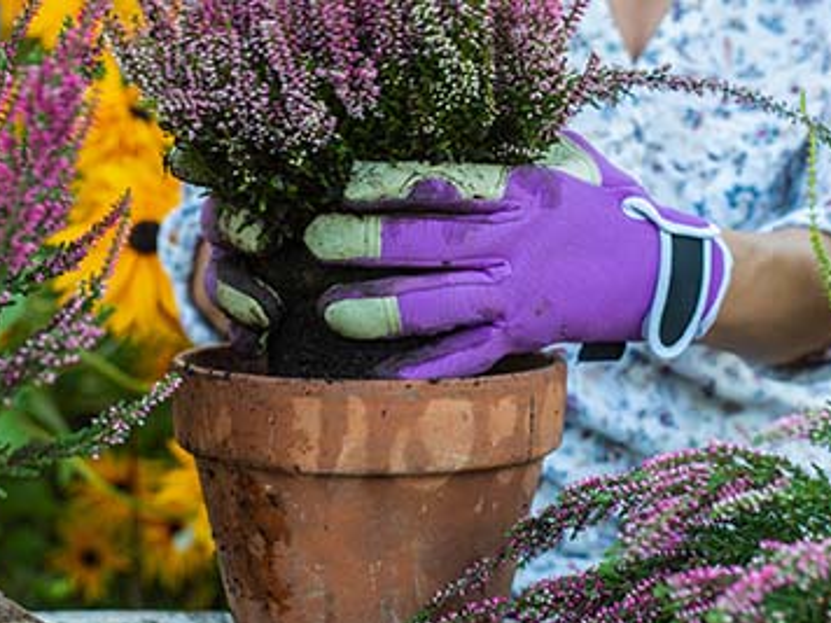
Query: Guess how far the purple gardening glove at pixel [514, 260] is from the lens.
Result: 0.87 m
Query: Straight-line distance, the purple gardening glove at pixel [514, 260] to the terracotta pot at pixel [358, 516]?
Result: 0.12 m
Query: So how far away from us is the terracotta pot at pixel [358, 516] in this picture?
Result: 0.84 m
